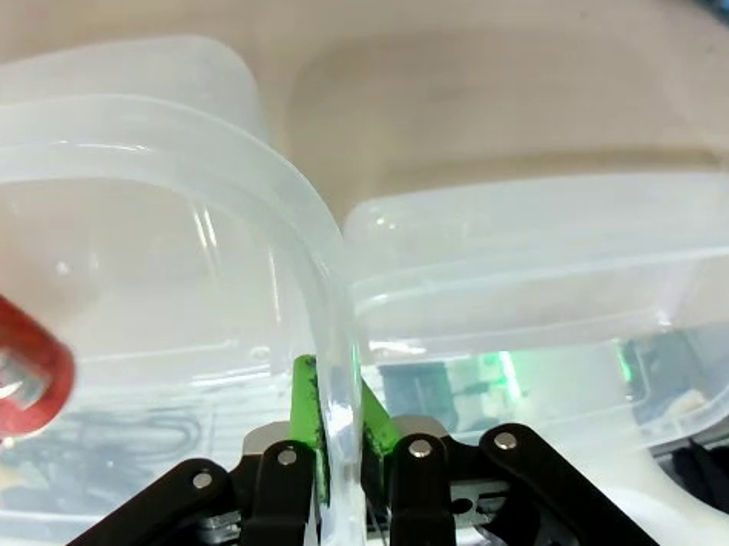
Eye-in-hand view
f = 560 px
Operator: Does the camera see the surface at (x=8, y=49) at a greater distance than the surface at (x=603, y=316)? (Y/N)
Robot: N
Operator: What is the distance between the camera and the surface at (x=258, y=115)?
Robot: approximately 28.2 centimetres
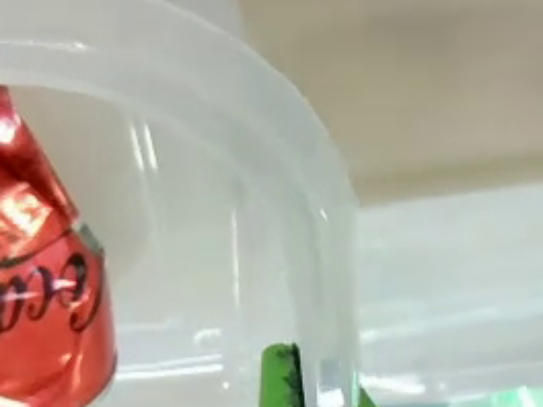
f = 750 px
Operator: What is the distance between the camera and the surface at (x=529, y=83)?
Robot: approximately 32.4 centimetres
